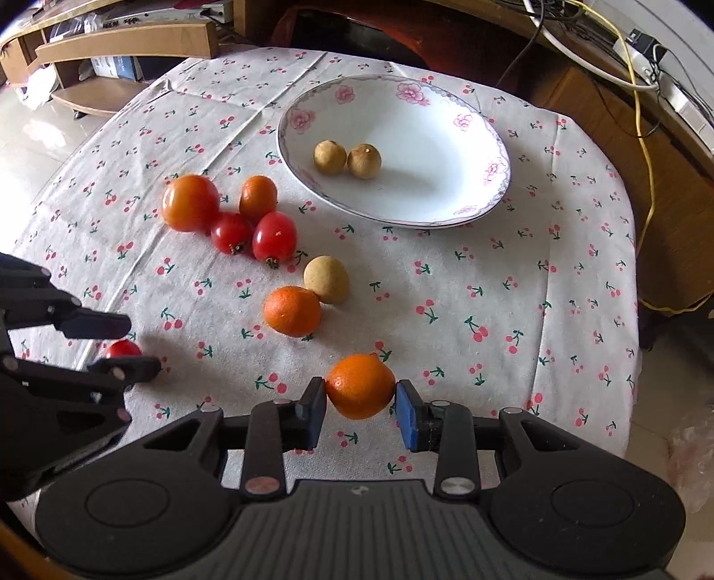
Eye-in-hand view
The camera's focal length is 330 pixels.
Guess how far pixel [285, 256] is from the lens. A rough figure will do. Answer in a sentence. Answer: The camera is 0.20 m from pixel [285, 256].
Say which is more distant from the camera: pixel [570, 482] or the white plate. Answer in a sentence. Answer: The white plate lies farther out.
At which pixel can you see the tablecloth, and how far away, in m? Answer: [446, 277], 0.23 m
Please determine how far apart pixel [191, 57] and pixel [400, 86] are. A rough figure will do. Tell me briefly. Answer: Looks like 0.31 m.
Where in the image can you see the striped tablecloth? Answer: I don't see the striped tablecloth anywhere in the frame.
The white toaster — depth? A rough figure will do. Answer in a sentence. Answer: This image doesn't seem to have a white toaster in it.
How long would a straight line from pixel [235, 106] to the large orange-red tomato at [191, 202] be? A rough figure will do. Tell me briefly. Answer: Straight line: 0.16 m.
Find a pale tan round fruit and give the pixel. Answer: [327, 279]
